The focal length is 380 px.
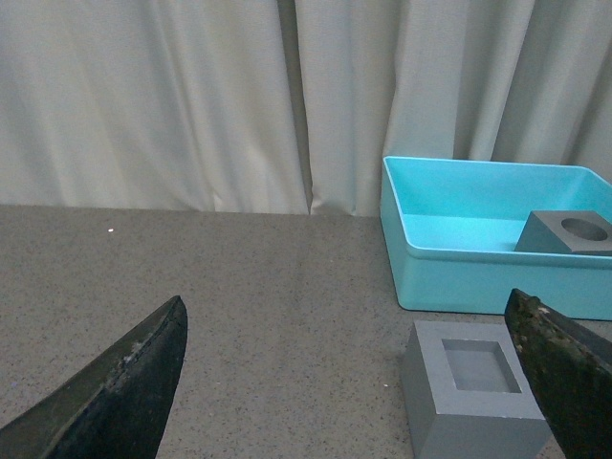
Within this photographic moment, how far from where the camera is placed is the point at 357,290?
1.629 feet

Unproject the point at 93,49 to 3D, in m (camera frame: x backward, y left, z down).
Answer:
(-0.510, 0.286, -0.251)

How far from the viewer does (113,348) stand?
0.251 feet

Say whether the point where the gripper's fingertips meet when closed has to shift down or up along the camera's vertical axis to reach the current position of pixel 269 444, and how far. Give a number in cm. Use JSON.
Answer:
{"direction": "down", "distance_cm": 16.3}

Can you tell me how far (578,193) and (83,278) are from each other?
74.5 cm

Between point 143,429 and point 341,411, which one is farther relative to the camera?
point 341,411

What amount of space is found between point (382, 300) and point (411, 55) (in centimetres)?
32.0

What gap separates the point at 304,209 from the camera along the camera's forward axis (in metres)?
0.64

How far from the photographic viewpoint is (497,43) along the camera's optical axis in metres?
0.50

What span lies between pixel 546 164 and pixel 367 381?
46.3cm

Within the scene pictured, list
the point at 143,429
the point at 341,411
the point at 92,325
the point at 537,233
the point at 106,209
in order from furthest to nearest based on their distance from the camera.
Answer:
the point at 106,209 → the point at 537,233 → the point at 92,325 → the point at 341,411 → the point at 143,429

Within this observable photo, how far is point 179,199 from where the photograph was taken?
634 mm

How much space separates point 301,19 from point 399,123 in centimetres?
19.6

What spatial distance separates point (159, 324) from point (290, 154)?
517mm

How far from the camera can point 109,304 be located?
0.46 m

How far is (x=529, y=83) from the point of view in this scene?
1.803 ft

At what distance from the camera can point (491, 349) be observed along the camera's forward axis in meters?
0.33

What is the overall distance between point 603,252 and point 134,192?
666 mm

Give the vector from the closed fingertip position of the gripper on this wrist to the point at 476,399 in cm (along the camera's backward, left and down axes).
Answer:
(-18.1, -11.8, 10.4)

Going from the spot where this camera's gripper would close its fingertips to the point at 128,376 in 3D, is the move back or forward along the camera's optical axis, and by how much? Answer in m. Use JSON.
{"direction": "back", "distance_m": 0.031}

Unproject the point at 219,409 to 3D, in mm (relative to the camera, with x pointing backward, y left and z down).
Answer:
(-354, 80, 163)

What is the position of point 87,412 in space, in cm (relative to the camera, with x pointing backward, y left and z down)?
(-6.2, 3.6, 2.9)

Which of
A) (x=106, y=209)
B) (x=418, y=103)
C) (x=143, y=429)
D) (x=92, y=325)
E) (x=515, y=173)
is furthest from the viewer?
(x=106, y=209)

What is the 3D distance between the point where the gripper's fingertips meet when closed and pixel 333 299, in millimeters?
384

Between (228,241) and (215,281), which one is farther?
(228,241)

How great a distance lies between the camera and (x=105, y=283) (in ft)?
1.62
